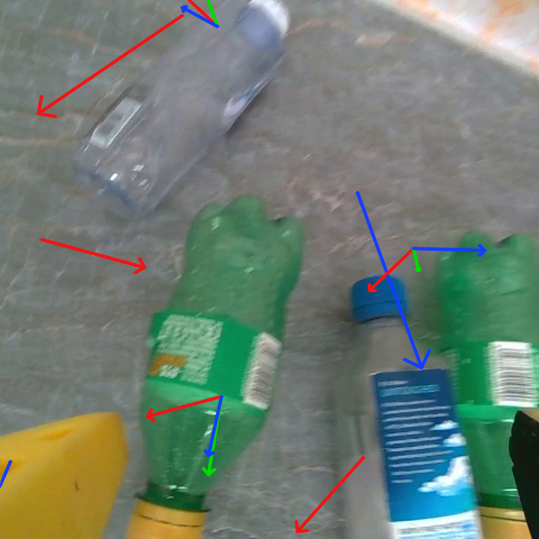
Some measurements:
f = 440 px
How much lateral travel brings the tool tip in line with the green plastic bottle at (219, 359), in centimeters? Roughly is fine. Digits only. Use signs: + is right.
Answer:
-4
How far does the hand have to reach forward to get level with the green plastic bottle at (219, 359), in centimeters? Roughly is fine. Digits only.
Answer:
8
